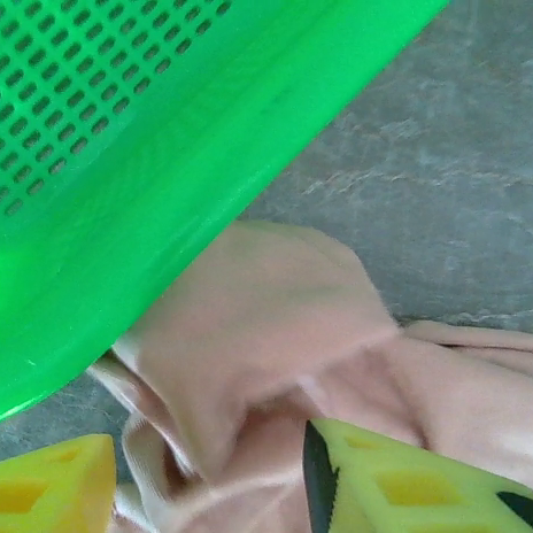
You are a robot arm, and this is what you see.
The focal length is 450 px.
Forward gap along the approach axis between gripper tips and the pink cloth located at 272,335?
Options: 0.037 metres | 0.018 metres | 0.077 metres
0.077 metres
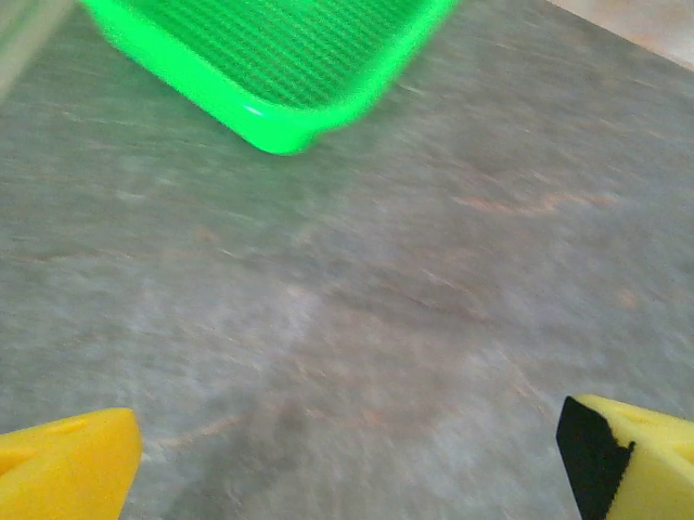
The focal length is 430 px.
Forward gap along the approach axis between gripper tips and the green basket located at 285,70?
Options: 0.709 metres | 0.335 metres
0.335 metres
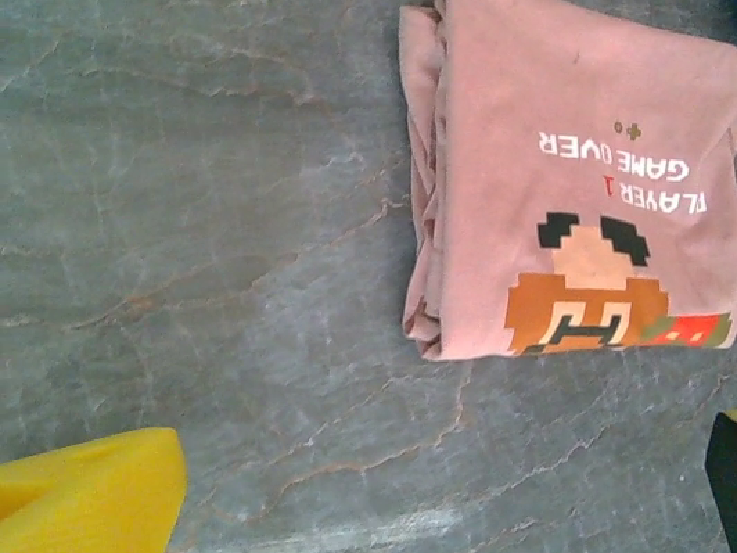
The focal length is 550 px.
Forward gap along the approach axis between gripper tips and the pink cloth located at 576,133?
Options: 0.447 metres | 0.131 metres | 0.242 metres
0.242 metres
